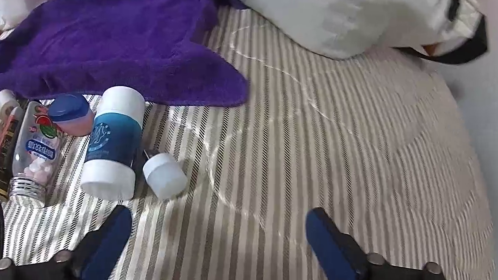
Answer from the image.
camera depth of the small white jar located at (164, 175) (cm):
13.3
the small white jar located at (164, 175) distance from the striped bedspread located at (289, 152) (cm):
8.8
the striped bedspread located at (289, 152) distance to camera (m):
0.162
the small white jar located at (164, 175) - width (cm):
2.3
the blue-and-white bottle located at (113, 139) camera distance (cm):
13.1
